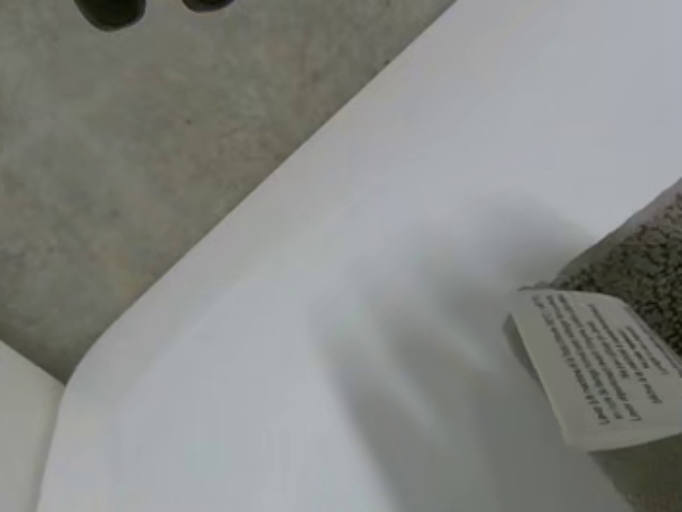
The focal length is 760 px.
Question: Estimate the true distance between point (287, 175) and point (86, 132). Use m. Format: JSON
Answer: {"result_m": 0.14}

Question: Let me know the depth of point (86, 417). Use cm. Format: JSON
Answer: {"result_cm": 48}

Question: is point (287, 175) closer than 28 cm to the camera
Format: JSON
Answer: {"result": false}

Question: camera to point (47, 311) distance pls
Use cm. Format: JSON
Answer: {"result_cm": 58}

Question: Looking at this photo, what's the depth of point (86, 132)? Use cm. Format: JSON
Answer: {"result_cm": 54}

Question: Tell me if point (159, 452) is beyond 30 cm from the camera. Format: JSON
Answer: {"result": true}

